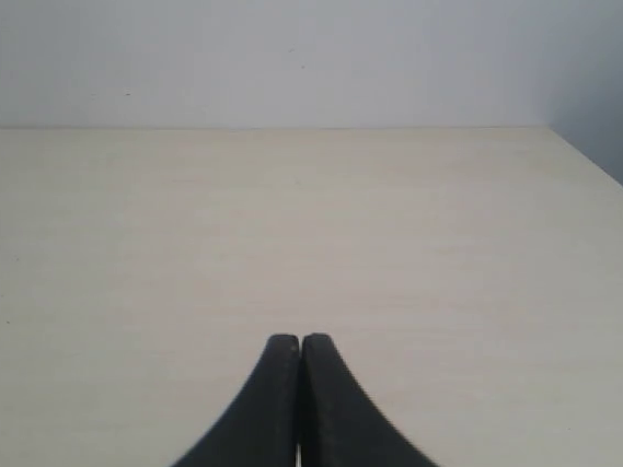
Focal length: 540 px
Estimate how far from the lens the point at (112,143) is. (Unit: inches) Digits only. 23.8
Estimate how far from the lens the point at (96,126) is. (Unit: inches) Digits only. 25.3
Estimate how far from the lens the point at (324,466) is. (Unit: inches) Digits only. 2.8
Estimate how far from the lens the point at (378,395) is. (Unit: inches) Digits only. 13.3
